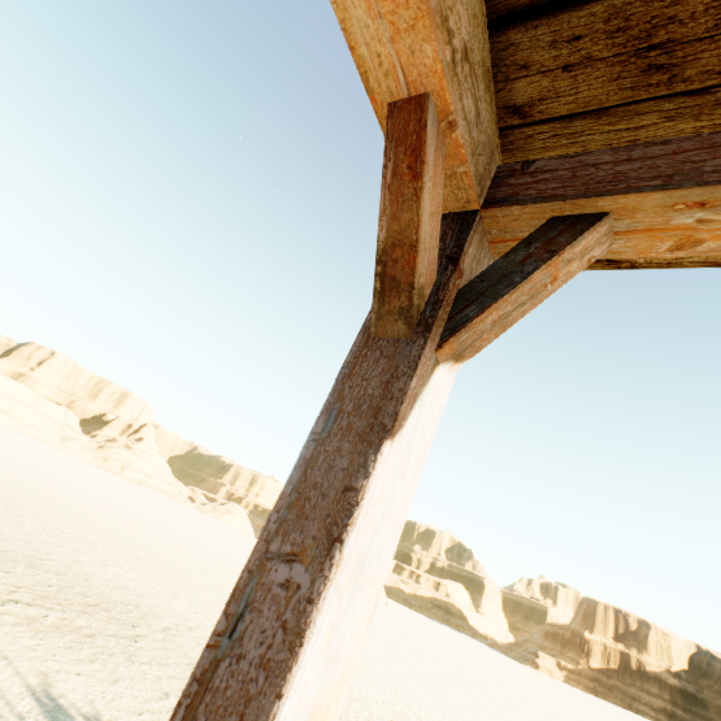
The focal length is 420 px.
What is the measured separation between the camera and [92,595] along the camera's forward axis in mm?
8126

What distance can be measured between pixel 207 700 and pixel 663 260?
1.46 meters

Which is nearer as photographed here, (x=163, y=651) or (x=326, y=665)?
(x=326, y=665)

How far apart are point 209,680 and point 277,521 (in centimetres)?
23

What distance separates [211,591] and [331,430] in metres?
15.6

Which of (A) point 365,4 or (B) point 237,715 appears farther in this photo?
(A) point 365,4

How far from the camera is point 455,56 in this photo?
2.67 feet

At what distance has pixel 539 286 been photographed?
2.92ft

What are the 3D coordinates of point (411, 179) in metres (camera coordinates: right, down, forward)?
(0.11, -0.37, 0.84)

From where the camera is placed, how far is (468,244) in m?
0.96

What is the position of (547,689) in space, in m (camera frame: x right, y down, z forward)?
(18.83, 32.91, 40.67)

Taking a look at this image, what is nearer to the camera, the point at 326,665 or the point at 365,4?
the point at 326,665

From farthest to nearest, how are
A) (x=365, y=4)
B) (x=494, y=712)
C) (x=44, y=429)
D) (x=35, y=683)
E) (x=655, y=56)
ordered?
(x=44, y=429) → (x=494, y=712) → (x=35, y=683) → (x=655, y=56) → (x=365, y=4)

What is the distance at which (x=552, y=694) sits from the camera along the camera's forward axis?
3680cm

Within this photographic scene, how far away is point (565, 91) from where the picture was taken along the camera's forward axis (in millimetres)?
1043

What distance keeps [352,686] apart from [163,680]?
5799 millimetres

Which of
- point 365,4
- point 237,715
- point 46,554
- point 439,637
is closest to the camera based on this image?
point 237,715

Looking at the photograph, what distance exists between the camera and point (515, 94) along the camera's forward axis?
1103mm

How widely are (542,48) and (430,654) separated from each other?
30.0 meters

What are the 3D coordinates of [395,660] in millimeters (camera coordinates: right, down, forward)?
(1446, 11979, 16435)

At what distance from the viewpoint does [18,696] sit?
4172 millimetres

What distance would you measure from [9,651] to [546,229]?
23.0 feet

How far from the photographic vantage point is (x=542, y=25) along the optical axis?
99 centimetres
